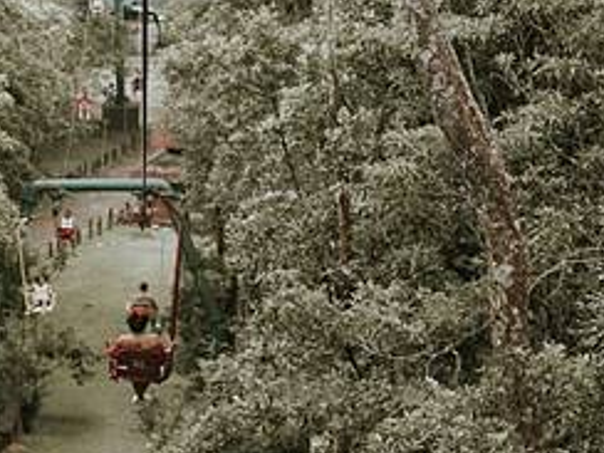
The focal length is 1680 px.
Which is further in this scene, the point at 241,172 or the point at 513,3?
the point at 241,172

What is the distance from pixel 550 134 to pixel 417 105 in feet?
7.49

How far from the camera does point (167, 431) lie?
75.3 ft

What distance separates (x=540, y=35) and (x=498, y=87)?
156cm

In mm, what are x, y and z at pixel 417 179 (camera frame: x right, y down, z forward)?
(1194, -486, 17782)

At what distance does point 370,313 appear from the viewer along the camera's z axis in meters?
16.4

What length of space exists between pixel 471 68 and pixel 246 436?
504 cm

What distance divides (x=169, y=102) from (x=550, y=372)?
25123 millimetres

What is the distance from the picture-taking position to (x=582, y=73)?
17849 mm

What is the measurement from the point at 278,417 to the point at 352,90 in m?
4.52

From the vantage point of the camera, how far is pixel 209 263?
28.8 metres

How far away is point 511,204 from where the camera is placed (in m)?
13.0

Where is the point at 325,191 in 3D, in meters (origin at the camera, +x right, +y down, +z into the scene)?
(0.27, -0.40, 19.76)

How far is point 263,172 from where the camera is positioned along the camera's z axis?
23.4 meters

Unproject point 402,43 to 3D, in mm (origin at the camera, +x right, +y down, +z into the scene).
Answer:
(1028, -1894, 17719)

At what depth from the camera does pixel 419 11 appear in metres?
13.5

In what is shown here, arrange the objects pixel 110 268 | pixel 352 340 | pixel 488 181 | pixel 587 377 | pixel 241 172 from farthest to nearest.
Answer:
pixel 110 268
pixel 241 172
pixel 352 340
pixel 488 181
pixel 587 377

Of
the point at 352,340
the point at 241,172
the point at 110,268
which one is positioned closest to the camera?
the point at 352,340

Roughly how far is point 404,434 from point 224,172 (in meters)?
16.2

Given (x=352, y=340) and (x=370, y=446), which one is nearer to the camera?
(x=370, y=446)

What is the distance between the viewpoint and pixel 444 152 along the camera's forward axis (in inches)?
699

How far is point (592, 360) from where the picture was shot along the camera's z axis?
8966 millimetres

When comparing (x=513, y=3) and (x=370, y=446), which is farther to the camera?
(x=513, y=3)
